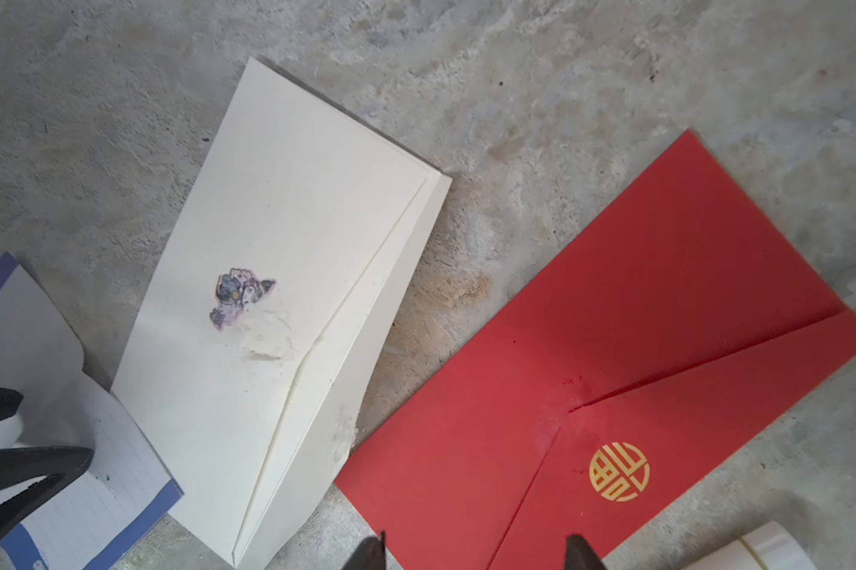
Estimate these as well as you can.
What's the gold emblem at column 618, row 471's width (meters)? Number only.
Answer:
0.026
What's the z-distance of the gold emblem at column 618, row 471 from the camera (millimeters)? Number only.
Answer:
180
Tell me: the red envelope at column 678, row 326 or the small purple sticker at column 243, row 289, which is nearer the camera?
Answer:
red envelope
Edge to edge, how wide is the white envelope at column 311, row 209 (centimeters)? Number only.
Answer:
13.2
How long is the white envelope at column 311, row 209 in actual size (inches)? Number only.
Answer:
8.7
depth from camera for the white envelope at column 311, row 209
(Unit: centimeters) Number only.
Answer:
20.2
